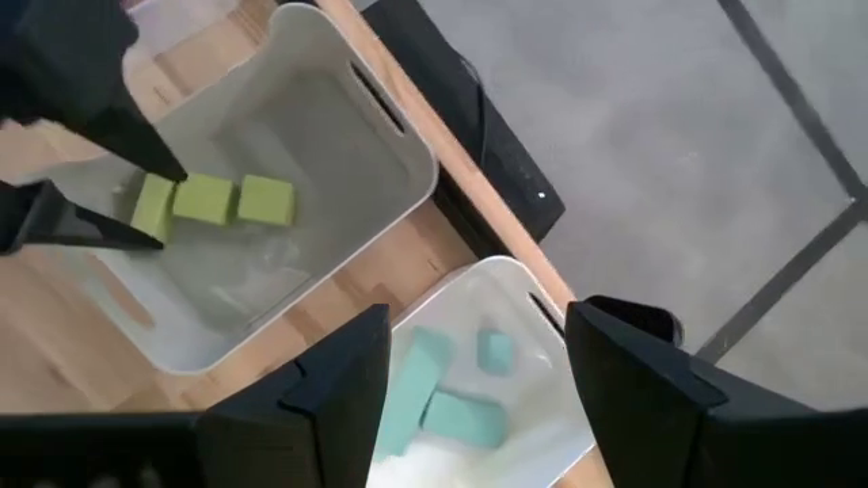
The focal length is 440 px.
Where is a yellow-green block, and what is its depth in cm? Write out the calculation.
Location: (204, 197)
Edge pixels: (177, 192), (230, 203)
Span in pixels = √((230 - 177)² + (203 - 192)²) = 54 px
Physical span ≈ 3.5 cm
Depth = focal length · physical span / span in pixels = 440 · 3.5 / 54 = 28.5 cm
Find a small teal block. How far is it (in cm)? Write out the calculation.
Location: (495, 344)
Edge pixels: (496, 331), (496, 374)
Span in pixels = 374 - 331 = 43 px
Physical span ≈ 3.5 cm
Depth = focal length · physical span / span in pixels = 440 · 3.5 / 43 = 35.8 cm
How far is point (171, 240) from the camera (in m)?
0.312
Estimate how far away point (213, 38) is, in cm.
32.4
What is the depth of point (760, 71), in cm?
147.2
